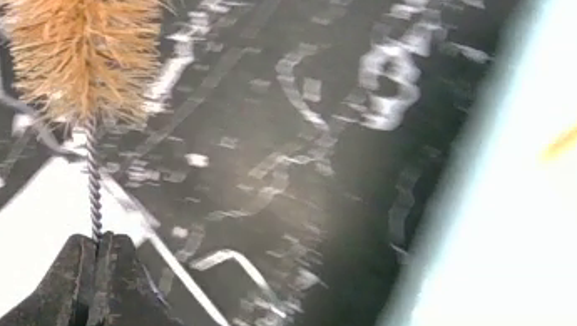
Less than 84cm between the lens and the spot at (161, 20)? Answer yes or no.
yes
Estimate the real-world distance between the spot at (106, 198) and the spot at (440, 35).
17.9cm
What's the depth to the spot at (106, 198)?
34.6cm
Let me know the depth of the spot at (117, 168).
35.0cm
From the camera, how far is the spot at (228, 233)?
35.2cm
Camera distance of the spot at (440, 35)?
36.9cm
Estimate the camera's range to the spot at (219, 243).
35.1cm
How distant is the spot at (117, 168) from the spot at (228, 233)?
6.3cm
